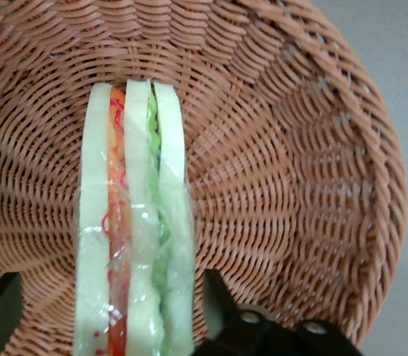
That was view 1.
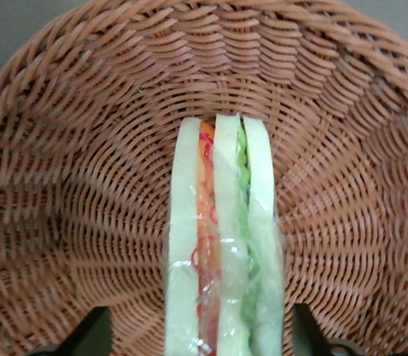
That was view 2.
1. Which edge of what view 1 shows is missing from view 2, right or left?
Right.
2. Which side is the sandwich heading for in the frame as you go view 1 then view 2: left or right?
Right.
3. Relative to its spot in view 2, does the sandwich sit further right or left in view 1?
Left.
